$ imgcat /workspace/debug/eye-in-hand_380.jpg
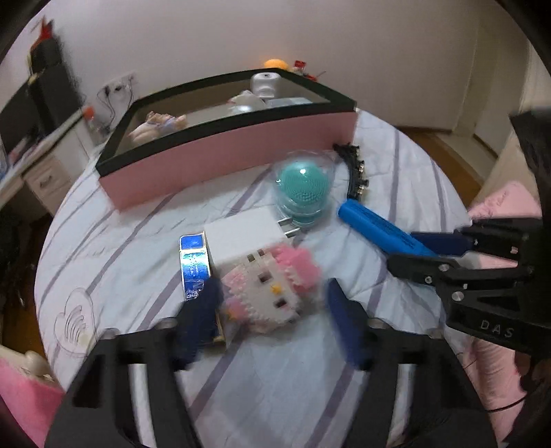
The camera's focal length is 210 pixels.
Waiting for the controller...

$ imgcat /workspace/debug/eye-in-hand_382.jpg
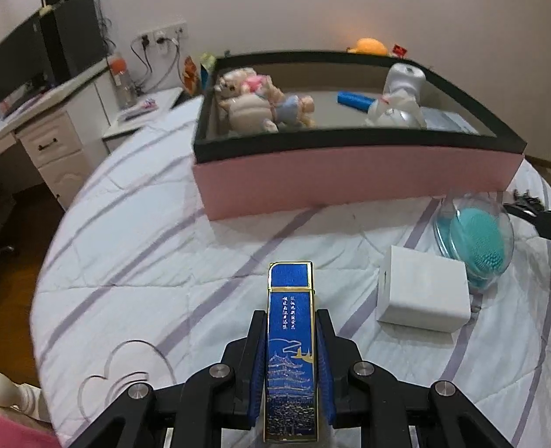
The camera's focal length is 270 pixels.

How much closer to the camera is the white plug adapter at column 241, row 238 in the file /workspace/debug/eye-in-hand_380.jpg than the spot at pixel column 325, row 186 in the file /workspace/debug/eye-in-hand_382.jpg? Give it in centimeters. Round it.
4 centimetres

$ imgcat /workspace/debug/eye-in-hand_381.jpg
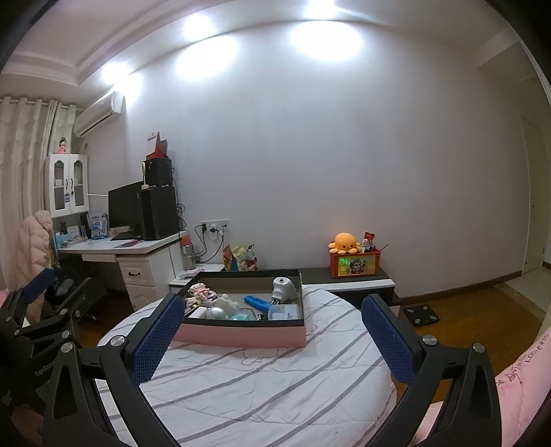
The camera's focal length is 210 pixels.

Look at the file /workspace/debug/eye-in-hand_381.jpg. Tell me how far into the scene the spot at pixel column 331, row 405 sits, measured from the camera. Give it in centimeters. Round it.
20 centimetres

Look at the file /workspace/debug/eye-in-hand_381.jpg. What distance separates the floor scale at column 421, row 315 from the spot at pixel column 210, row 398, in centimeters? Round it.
168 centimetres

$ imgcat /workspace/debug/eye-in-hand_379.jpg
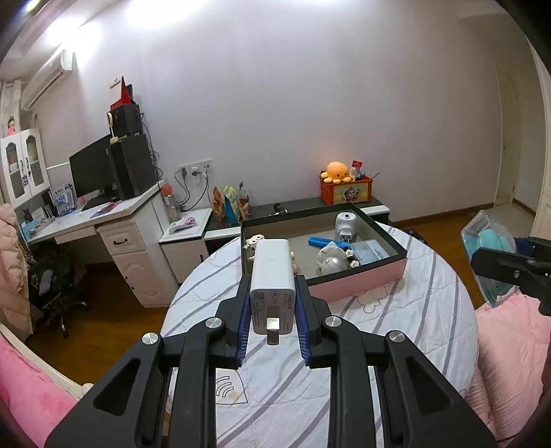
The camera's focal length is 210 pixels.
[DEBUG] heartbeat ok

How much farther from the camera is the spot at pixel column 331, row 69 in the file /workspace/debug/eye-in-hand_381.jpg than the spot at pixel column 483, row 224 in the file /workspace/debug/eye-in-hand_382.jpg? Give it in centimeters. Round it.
110 centimetres

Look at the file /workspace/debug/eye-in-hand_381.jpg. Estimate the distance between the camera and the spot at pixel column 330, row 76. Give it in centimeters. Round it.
125 centimetres

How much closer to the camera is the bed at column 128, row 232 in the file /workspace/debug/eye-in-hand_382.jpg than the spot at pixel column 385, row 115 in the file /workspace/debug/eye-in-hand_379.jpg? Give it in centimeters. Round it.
111 centimetres

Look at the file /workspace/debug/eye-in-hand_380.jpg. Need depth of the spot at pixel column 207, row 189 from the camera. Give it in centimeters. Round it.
19 centimetres

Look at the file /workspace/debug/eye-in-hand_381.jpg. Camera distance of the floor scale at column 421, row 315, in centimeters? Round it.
126 centimetres

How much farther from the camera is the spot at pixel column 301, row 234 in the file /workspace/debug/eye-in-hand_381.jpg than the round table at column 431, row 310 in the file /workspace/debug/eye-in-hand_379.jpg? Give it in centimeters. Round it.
128 centimetres

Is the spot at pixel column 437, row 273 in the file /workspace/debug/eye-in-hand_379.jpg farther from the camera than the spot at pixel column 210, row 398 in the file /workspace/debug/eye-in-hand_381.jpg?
yes

